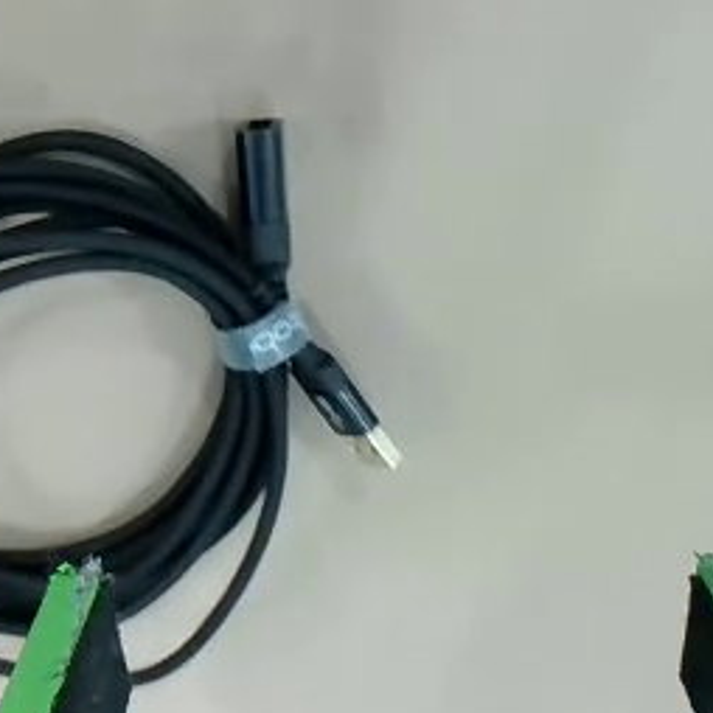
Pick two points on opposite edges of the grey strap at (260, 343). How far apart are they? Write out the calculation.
True span ≈ 2.0 cm
Edges: (222, 362), (303, 323)
Span in the image = sqrt((303 - 222)^2 + (362 - 323)^2) = 90 px
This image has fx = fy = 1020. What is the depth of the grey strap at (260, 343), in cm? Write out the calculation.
Distance from the camera = focal length * true span / span in the image = 1020 * 2.0 / 90 = 22.7 cm
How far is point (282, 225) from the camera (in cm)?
22.2
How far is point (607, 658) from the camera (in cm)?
30.7
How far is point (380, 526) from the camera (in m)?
0.266
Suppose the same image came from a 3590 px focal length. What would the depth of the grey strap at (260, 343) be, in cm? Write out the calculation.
Distance from the camera = focal length * true span / span in the image = 3590 * 2.0 / 90 = 79.8 cm
